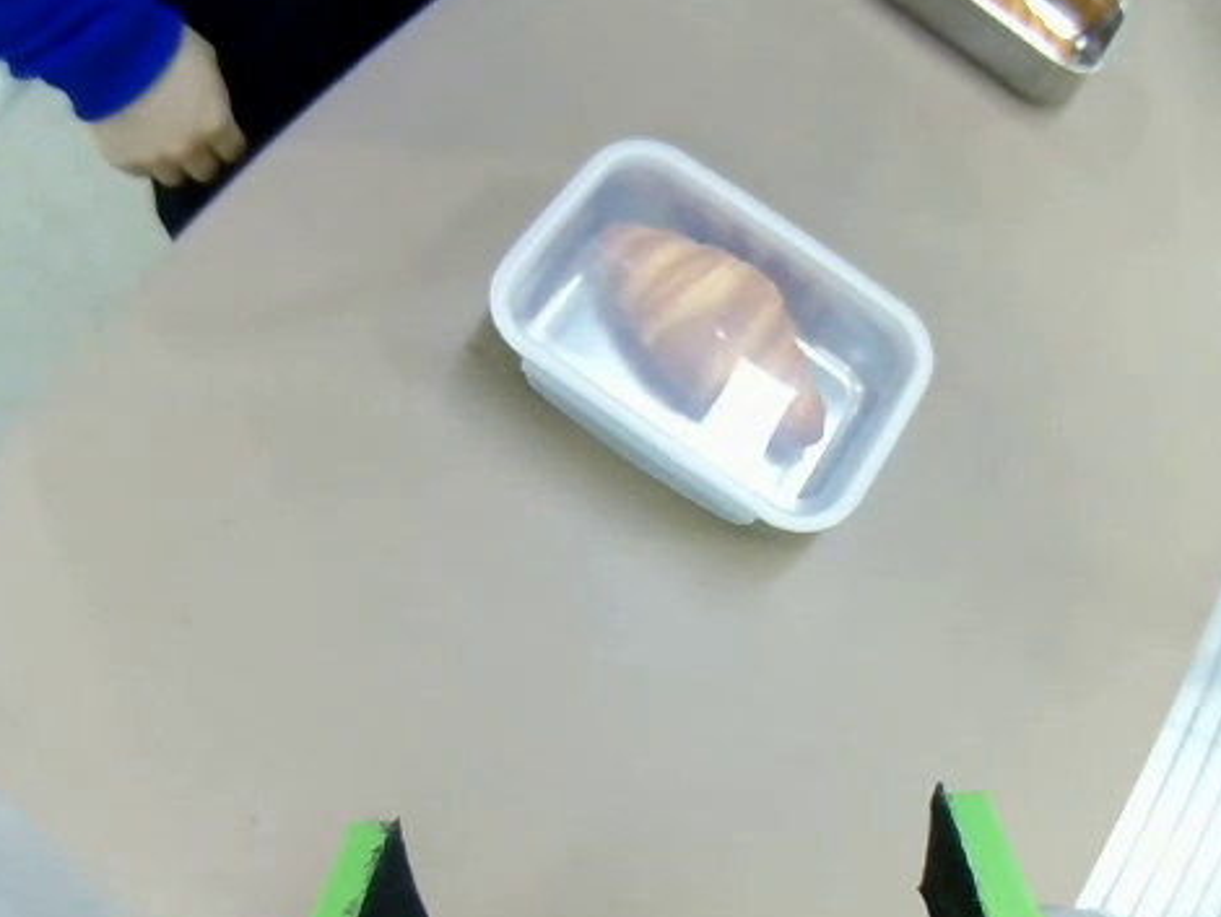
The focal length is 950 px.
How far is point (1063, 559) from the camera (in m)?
0.49
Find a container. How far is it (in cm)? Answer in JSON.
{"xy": [676, 318], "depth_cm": 43.8}
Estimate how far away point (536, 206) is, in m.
0.48
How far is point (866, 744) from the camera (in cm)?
45.2
